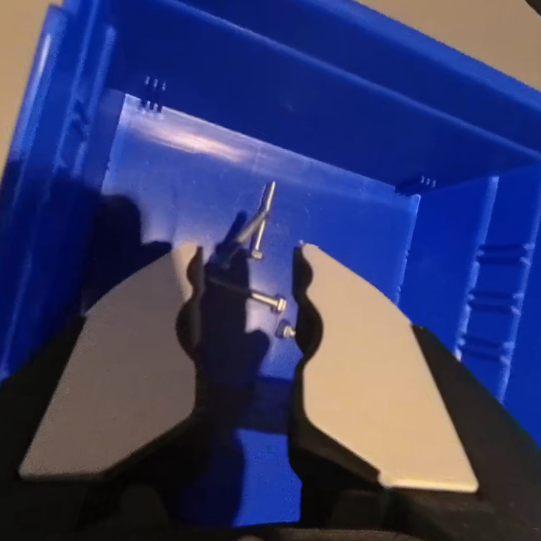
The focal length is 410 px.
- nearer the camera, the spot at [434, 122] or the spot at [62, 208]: spot at [62, 208]
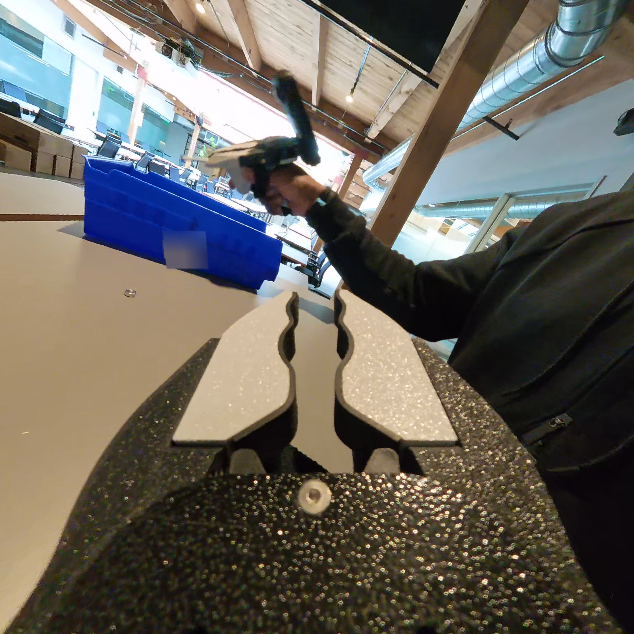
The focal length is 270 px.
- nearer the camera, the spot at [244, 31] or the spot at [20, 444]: spot at [20, 444]
